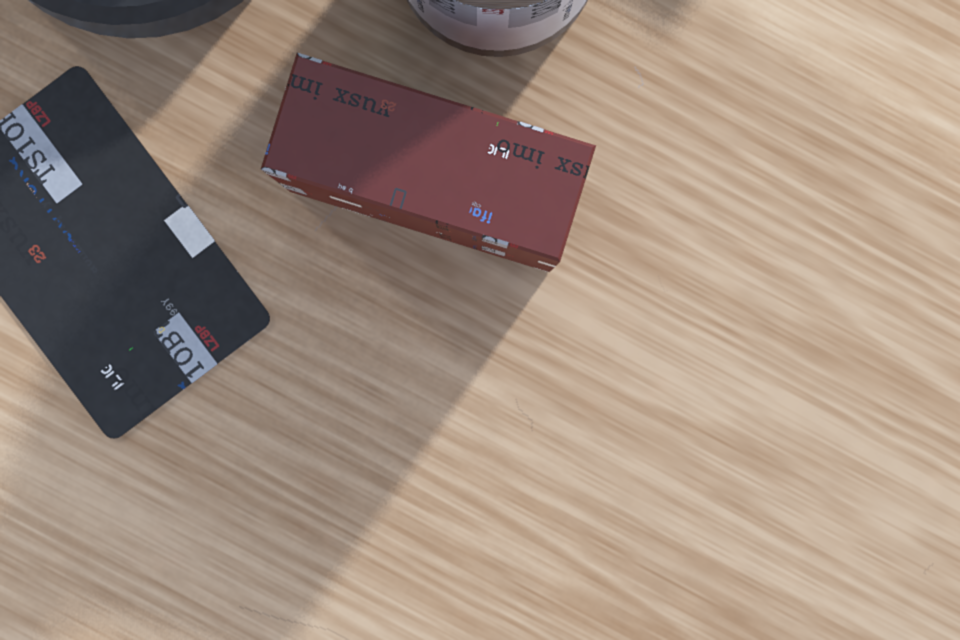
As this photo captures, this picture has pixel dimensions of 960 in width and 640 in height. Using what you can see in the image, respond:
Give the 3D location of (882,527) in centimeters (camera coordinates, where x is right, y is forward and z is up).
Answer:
(10.6, 63.1, -5.5)

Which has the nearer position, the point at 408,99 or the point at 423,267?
the point at 408,99

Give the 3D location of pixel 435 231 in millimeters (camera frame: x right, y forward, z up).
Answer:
(-11, 592, 22)

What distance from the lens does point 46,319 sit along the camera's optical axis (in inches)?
24.84

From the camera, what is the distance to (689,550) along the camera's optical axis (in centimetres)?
63.1

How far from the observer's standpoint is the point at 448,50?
632 millimetres

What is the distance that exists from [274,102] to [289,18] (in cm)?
2.3

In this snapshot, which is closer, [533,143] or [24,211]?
[533,143]

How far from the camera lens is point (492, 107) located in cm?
63.2

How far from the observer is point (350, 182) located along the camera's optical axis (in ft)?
1.787

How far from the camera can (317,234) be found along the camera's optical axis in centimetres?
63.2

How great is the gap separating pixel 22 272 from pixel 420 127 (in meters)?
0.141

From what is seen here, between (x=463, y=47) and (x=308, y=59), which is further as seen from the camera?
(x=463, y=47)

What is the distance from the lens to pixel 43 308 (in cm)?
63.1

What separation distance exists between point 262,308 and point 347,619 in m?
0.085

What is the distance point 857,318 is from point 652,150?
0.070m

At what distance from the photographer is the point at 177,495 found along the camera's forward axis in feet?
2.072
